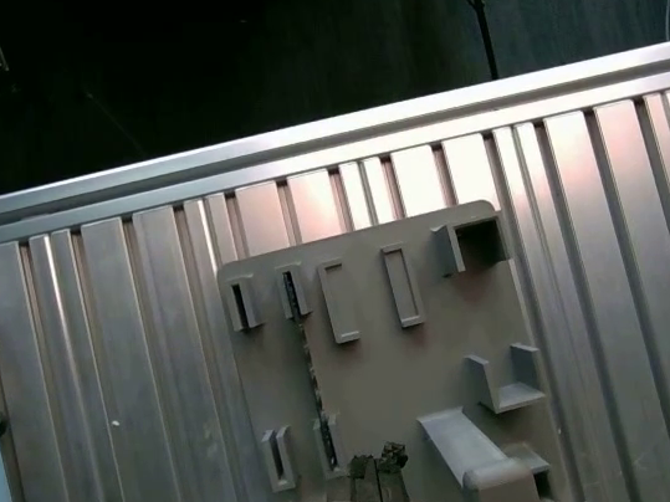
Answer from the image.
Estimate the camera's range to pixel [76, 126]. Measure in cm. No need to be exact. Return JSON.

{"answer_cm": 125}

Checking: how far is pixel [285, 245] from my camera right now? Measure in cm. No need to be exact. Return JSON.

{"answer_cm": 36}

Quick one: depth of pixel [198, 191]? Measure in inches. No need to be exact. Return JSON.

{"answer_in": 15}

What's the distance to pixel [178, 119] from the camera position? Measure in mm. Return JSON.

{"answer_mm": 1247}

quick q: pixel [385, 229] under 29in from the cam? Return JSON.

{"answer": true}

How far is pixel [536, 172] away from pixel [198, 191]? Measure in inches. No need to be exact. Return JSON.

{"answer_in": 10}

